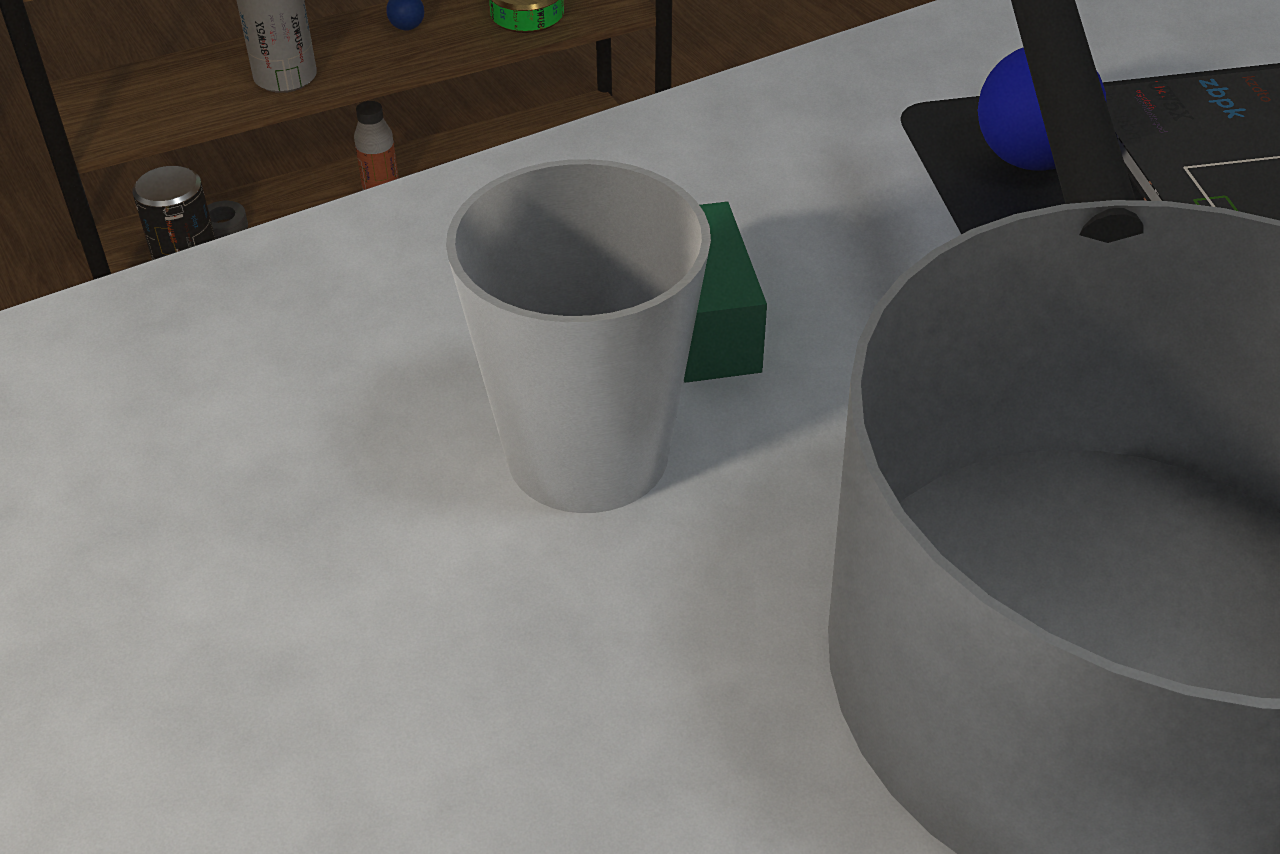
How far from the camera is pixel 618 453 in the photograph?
1.739 feet

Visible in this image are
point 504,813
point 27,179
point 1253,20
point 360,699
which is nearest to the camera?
point 504,813

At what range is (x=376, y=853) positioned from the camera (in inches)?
18.01

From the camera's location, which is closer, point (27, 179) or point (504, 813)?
point (504, 813)

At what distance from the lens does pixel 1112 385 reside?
0.547 metres

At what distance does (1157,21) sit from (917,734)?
51.1 centimetres

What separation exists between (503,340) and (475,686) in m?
0.115

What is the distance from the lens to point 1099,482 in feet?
1.830

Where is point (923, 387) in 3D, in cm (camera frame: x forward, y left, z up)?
(51.6, -9.7, 1.3)

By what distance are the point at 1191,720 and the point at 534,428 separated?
24.1 centimetres

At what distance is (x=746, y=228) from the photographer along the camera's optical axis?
0.675 m

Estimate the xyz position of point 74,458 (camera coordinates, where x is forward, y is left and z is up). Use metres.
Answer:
(0.576, 0.215, -0.012)

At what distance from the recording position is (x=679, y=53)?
2.082 metres

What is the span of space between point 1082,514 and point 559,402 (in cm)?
19.5

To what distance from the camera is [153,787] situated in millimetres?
474

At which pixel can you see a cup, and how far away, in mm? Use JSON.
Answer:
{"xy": [591, 371], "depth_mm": 491}

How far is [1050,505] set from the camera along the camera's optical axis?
21.64 inches

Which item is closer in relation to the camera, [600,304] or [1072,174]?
[1072,174]
